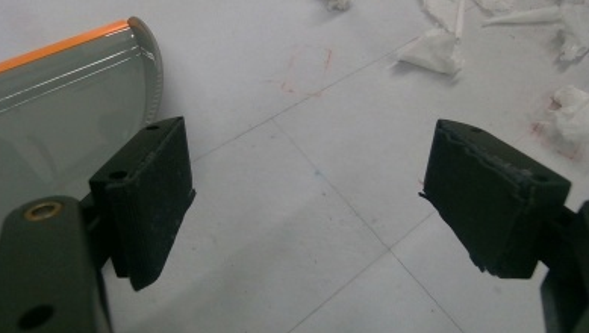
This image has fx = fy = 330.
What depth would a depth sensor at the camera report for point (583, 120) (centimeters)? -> 17.1 cm.
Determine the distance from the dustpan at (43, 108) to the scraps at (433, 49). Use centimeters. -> 23.6 cm.
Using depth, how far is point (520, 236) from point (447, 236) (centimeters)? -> 8.5 cm.
